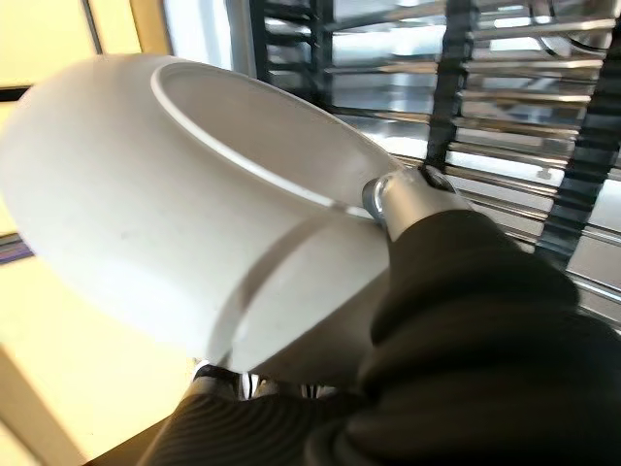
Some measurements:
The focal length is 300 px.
### For this image, determine the depth of pixel 232,330. Use a full sentence.
The distance between the lens and pixel 232,330 is 0.077 m.

### Distance of pixel 201,304 from the lens? Use a full sentence.
The image puts pixel 201,304 at a depth of 0.076 m.

### What's the z-distance of pixel 208,307 from the camera? Use a full sentence.
The depth of pixel 208,307 is 0.077 m.

### Please estimate how far pixel 202,294 lies from pixel 208,307. Use a full sentence.
A string stretched from pixel 202,294 to pixel 208,307 would measure 0.004 m.

### Quick one: depth of pixel 148,233? Use a full sentence.
Looking through the camera, pixel 148,233 is about 0.075 m away.

### Estimate the distance from the camera to pixel 185,250. Use a full sentence.
The camera is separated from pixel 185,250 by 0.076 m.

